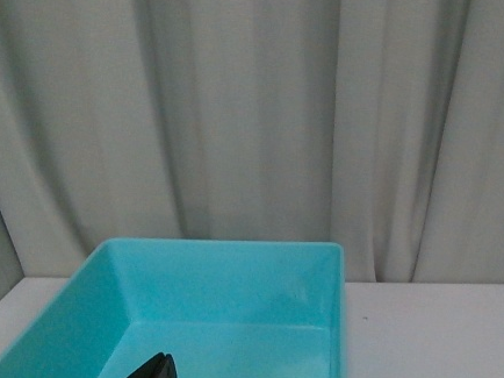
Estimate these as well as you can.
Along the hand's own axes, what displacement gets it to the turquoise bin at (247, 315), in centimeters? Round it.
8 left; 23 down; 33 forward
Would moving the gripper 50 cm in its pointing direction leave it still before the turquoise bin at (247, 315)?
Nope
